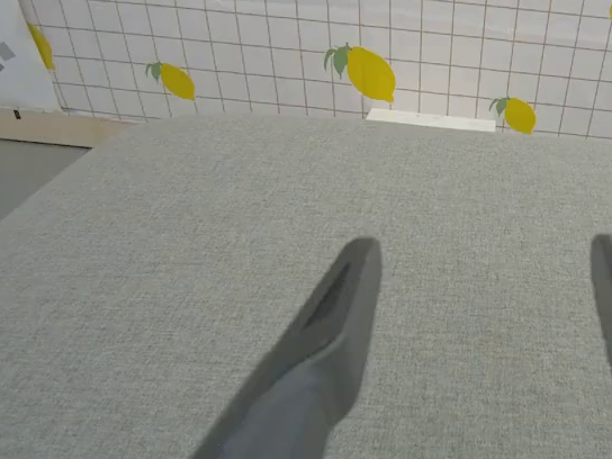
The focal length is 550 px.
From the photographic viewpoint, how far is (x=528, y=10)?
31.10 inches

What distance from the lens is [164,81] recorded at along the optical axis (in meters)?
1.065

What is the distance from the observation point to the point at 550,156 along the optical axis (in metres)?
0.366

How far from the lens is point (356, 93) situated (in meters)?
0.963

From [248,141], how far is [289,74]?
584 mm

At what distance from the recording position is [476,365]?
0.228 meters

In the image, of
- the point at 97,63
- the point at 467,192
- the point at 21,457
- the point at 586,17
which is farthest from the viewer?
the point at 97,63

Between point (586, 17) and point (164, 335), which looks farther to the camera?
point (586, 17)

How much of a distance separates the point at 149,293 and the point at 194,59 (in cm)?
79.7

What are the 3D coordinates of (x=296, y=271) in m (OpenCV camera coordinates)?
(-0.004, 0.021, 0.295)

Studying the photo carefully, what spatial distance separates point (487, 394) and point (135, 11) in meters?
0.956

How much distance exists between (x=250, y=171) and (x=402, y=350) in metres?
0.189

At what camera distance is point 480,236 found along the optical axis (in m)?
0.298

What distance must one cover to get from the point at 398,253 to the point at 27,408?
171 millimetres

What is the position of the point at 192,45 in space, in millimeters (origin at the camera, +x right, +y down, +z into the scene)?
(-184, -312, 1005)

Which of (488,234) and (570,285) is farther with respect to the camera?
(488,234)

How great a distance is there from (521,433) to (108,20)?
101.0 centimetres

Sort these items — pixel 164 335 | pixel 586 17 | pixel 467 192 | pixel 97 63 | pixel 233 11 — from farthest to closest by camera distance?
pixel 97 63 → pixel 233 11 → pixel 586 17 → pixel 467 192 → pixel 164 335

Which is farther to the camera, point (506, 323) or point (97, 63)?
point (97, 63)

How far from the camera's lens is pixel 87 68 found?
109.6 centimetres

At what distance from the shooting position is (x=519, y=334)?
0.237 m

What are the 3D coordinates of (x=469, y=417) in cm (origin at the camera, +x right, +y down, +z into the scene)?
(6.2, 7.4, 21.0)

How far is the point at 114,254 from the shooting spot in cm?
32.8
